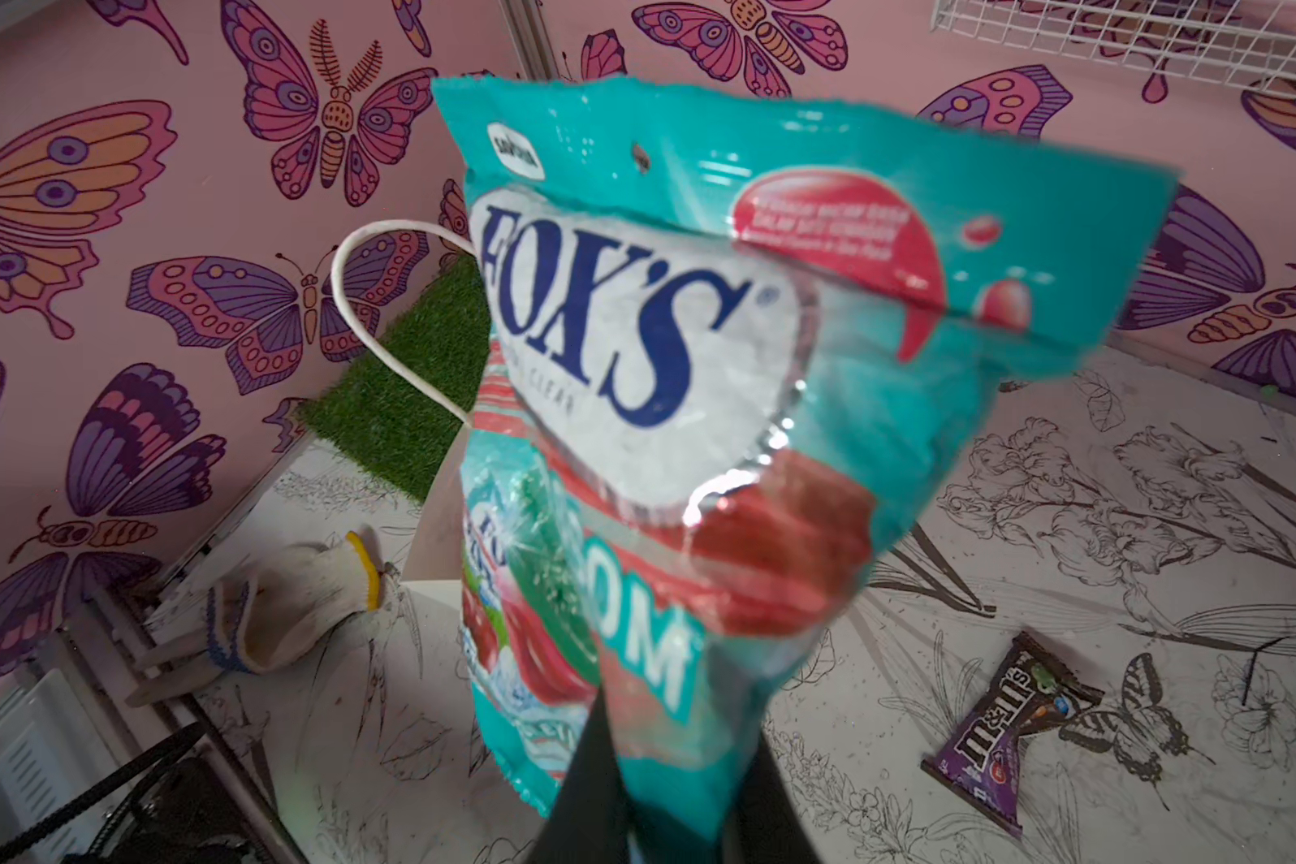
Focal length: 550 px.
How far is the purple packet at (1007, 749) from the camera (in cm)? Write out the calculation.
Physical span ≈ 11.1 cm
Edges: (968, 801), (1068, 669)
Span in the image = sqrt((1068 - 968)^2 + (801 - 669)^2) = 166 px
Distance = focal length * physical span / span in the image = 550 * 11.1 / 166 = 36.8 cm
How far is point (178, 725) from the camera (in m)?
0.479
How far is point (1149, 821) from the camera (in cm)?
36.1
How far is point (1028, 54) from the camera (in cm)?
43.1
